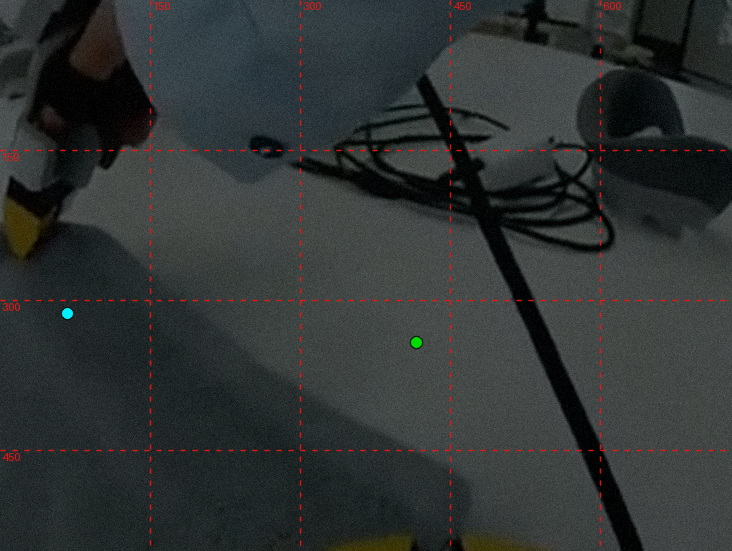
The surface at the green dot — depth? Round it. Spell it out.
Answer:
Twenty-three centimetres.
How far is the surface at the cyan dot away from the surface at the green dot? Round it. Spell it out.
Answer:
Eighteen centimetres.
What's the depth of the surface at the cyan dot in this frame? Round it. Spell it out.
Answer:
Twenty-three centimetres.
